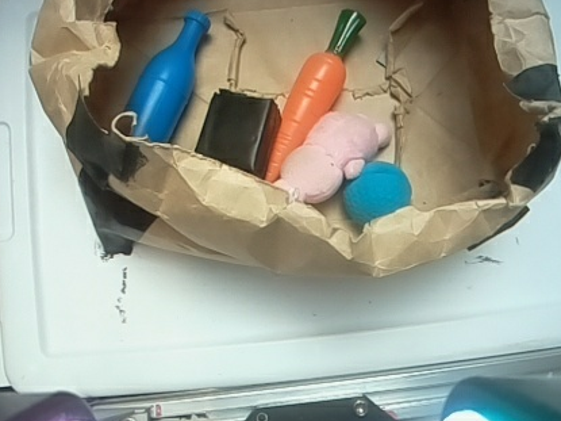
Question: Along the viewing direction, how far away is the black box at pixel x=239, y=129?
Answer: 10.9 inches

Question: Along the viewing direction, how far away is the point at x=291, y=149?
Answer: 11.4 inches

Question: Along the viewing direction, how far away is the point at x=502, y=324?
Answer: 11.1 inches

Question: Along the viewing direction, how far away is the point at x=472, y=225?
Answer: 7.5 inches

Question: Along the viewing direction, how far away is the point at x=47, y=237?
Answer: 11.3 inches

Question: Along the viewing direction, how far away is the point at x=241, y=344?
Answer: 10.9 inches

